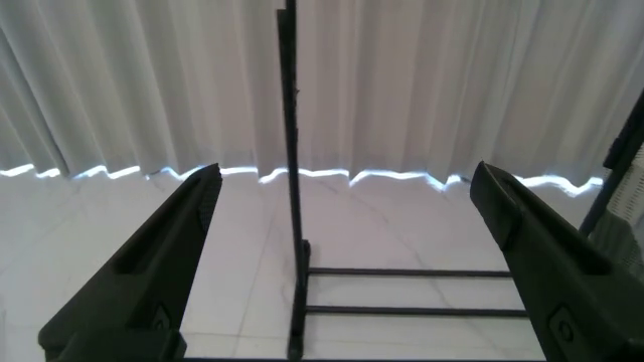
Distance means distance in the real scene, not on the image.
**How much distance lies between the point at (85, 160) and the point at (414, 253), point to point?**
1.54 m

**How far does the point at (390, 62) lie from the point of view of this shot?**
1.31 m

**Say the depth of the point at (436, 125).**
1.42 m

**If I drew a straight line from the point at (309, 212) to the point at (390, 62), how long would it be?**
0.69 m

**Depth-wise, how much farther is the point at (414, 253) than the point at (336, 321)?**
0.23 m

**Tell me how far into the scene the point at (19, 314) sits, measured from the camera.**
0.90 m

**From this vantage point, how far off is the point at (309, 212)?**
1.32 m

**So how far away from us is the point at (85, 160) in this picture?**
1.52 m

